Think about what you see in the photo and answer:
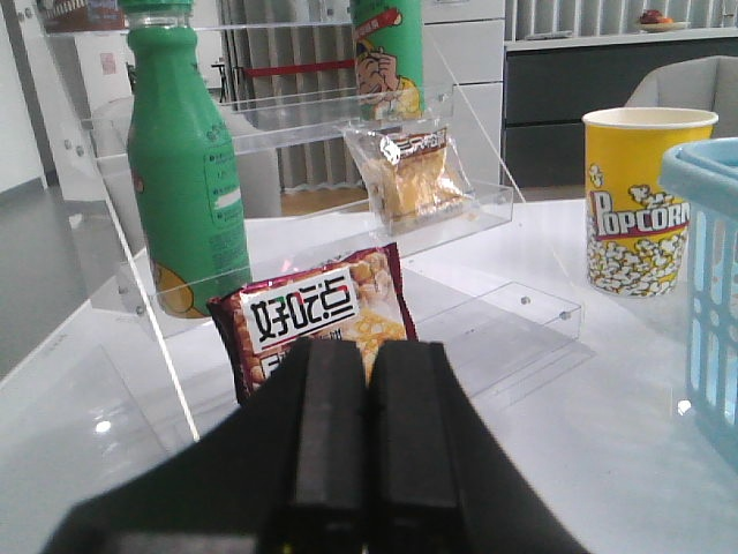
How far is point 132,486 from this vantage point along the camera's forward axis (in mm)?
66

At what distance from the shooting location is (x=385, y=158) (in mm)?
475

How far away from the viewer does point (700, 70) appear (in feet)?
5.10

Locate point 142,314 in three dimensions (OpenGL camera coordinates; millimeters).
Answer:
(-144, -40, -359)

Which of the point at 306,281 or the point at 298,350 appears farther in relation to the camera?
the point at 306,281

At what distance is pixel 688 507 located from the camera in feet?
1.09

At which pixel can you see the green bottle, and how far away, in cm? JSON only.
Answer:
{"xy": [186, 197], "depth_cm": 35.2}

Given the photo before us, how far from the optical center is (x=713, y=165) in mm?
322

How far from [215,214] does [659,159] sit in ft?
1.32

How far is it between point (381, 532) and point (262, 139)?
1.322ft

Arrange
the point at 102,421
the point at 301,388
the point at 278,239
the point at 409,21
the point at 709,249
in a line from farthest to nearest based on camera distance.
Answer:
the point at 278,239 > the point at 409,21 > the point at 102,421 > the point at 709,249 > the point at 301,388

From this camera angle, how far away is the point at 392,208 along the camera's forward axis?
1.572 ft

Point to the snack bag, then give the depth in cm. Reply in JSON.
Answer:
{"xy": [313, 317], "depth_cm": 36.7}

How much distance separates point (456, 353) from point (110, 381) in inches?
12.13

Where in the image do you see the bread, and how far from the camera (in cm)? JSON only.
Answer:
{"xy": [411, 173], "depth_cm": 48.0}

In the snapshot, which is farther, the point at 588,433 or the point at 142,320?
the point at 588,433

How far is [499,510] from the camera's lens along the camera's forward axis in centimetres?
6.9

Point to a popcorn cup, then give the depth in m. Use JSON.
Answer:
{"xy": [635, 197], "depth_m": 0.545}

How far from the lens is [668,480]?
35.2cm

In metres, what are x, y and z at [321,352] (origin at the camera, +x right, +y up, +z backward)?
(-0.009, -0.019, -0.107)

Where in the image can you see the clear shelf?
(509, 202)

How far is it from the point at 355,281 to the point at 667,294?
371 mm
